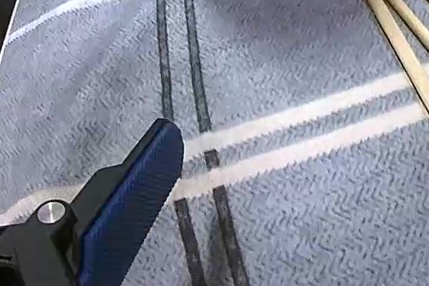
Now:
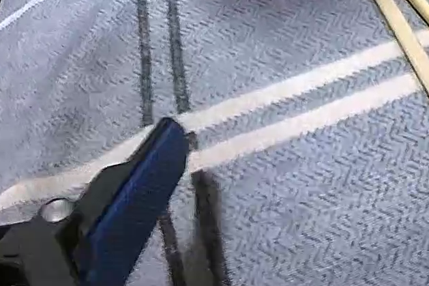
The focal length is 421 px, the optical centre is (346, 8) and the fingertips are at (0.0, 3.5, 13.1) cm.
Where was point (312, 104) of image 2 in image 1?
[327, 128]
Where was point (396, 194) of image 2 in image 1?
[404, 211]
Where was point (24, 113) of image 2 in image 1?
[41, 124]
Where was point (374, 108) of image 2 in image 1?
[384, 133]
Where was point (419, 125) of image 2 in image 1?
[425, 150]
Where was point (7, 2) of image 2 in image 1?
[21, 12]
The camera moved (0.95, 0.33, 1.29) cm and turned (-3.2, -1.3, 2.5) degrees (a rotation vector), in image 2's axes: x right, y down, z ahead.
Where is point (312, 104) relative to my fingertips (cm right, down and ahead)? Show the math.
Same point in image 1: (327, 128)
Lens distortion: small
Without the rotation = (327, 128) rotated by (3.2, 1.3, -2.5) degrees = (341, 103)
Shift in x = 341 - 312 = 29 px
Pixels from centre = 341 - 346 = -5 px
Depth = (focal length × move right - pixels from centre × move ahead) / shift = (421 × 0.95 - (-5) × 1.29) / 29 = (399.95 - (-6.45)) / 29 = 406.4 / 29 = 14.0 cm
Right of the camera = (x - centre x) × depth / focal length = (312 - 346) × 14.0 / 421 = -1.1 cm
Down from the camera = (y - centre y) × depth / focal length = (104 - 8) × 14.0 / 421 = 3.2 cm
From the fingertips = (right, down, depth) - fingertips = (-1.1, 3.2, 14.0) - (0.0, 3.5, 13.1) = (-1.1, -0.3, 0.9) cm
Would the fingertips close on that exact spot? maybe
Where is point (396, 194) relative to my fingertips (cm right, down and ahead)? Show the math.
Same point in image 1: (404, 211)
Lens distortion: too large to triangulate
Depth ≈ 11.1 cm
Right of the camera ≈ 1.4 cm
Down from the camera ≈ 5.3 cm
From the fingertips = (right, down, depth) - fingertips = (1.4, 5.3, 11.1) - (0.0, 3.5, 13.1) = (1.4, 1.8, -2.0) cm
Would the fingertips close on that exact spot? maybe
